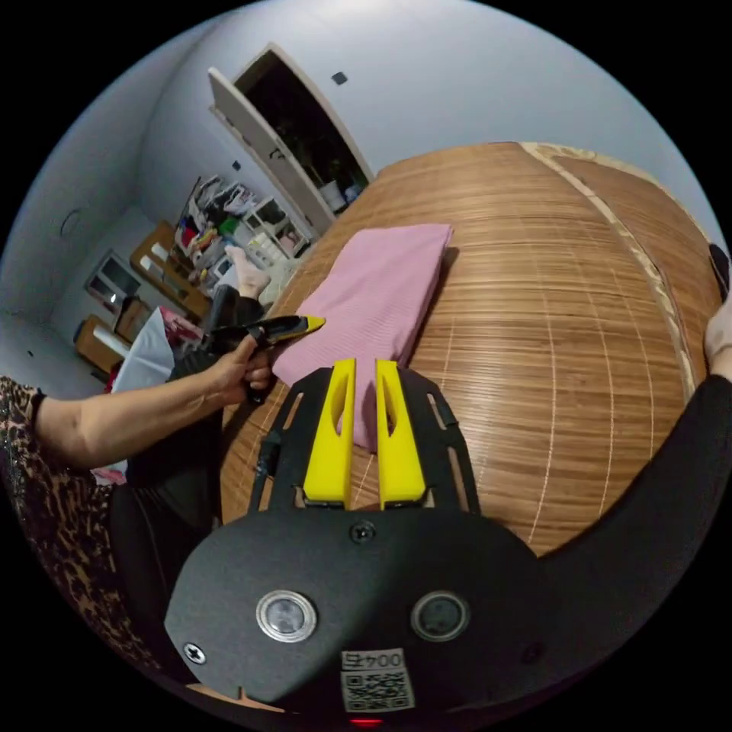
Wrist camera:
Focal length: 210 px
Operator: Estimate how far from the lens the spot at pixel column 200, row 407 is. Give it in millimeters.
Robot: 287
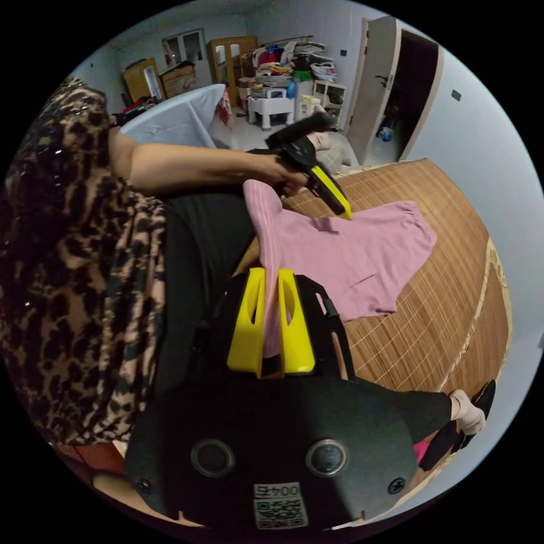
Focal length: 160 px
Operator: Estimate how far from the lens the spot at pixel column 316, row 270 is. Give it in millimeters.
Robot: 389
